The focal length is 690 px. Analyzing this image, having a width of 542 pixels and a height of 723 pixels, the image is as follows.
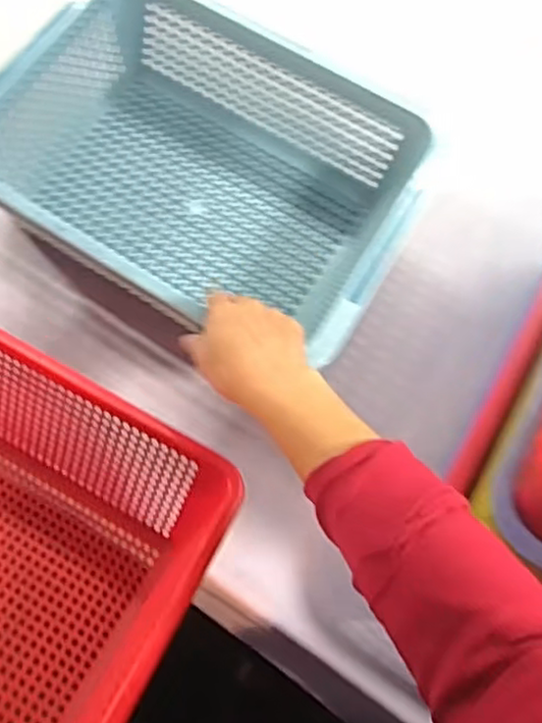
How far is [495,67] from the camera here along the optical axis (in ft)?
3.154

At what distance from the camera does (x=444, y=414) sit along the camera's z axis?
70.1 centimetres

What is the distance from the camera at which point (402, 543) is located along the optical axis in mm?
357

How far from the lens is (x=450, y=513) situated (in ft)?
1.216

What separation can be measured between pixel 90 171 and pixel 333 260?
0.275m

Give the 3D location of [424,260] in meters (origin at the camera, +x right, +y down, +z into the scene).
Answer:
(0.157, -0.107, 0.736)

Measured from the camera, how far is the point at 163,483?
633 millimetres

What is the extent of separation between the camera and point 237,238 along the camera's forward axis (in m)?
0.711

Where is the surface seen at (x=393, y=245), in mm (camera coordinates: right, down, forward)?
(101, -100, 595)

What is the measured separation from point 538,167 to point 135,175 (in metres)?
0.463

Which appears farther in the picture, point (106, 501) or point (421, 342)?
point (421, 342)

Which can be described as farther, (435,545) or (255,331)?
(255,331)

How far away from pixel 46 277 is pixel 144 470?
0.225 meters

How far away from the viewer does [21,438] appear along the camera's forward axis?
0.619m

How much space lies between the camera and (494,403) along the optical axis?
0.560 m

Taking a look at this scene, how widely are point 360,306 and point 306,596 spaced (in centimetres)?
25.4

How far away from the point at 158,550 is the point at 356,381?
252 millimetres

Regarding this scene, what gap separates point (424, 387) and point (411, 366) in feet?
0.077

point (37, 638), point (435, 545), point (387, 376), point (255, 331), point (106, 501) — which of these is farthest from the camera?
point (387, 376)

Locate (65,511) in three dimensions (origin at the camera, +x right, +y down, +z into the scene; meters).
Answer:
(-0.184, 0.133, 0.602)

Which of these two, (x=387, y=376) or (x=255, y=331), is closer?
(x=255, y=331)

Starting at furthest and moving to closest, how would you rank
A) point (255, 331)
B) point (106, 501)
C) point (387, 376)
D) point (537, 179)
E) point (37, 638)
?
point (537, 179) > point (387, 376) > point (106, 501) > point (37, 638) > point (255, 331)

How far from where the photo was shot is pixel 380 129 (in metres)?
0.683
